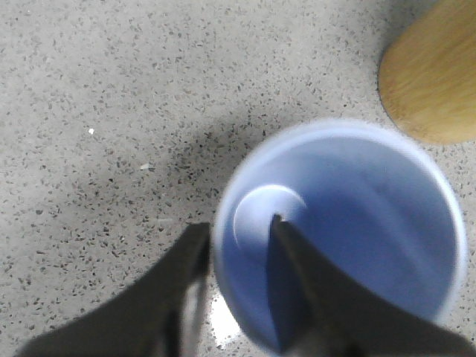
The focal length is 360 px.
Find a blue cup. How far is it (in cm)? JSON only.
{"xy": [364, 193], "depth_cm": 15.0}
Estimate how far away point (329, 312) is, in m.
0.069
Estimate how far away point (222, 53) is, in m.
0.226
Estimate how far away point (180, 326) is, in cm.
7.7
